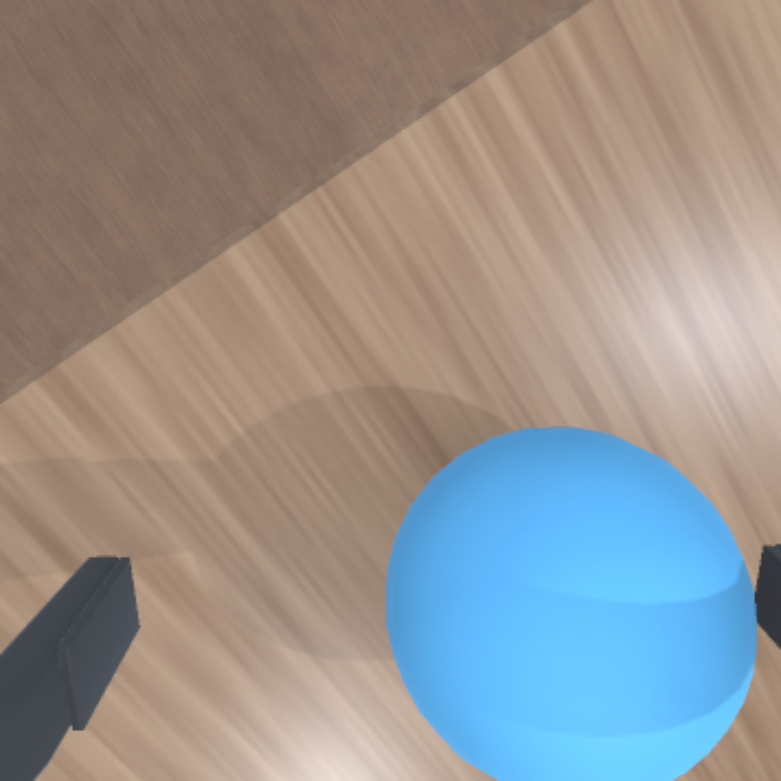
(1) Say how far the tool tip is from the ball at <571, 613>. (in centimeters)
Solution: 2.5
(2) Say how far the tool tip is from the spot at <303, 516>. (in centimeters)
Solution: 3.9
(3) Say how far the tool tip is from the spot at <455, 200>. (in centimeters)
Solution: 7.2
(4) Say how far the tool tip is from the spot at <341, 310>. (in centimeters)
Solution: 5.5
